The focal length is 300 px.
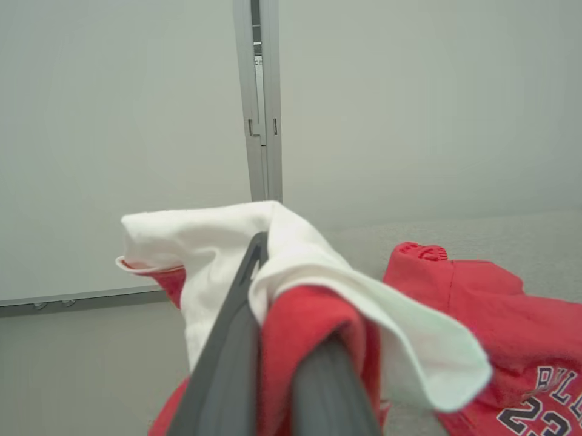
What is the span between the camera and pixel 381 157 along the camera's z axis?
770 millimetres

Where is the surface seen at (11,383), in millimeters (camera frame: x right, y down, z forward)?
(-685, 404, 612)

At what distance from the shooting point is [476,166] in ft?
2.708

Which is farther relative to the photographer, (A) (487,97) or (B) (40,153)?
(A) (487,97)

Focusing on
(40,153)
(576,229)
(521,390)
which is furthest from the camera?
(40,153)

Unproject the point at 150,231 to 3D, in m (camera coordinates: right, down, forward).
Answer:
(-0.060, 0.005, 0.120)

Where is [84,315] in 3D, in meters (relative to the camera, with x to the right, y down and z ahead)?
(-0.631, 0.296, 0.824)

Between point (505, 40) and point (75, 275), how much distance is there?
3.979 ft

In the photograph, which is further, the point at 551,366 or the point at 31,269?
the point at 31,269

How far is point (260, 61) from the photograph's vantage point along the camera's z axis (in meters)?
0.641

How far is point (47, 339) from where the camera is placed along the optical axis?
735 millimetres

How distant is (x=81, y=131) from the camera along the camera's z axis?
0.623 metres

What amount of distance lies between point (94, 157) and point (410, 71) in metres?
0.739

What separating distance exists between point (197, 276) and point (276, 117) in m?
0.618

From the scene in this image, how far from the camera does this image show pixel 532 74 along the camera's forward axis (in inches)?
29.31

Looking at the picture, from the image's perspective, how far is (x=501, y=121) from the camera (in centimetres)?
78.4

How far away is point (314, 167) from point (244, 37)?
1.038 feet

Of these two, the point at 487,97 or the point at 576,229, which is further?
the point at 487,97

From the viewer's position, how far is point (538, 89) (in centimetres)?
76.5

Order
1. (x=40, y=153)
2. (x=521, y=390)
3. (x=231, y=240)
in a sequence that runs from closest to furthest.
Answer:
(x=231, y=240), (x=521, y=390), (x=40, y=153)

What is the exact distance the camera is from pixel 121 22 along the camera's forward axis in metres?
0.560

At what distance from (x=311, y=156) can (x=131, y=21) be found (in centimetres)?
46.1

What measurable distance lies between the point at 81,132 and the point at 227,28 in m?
0.386
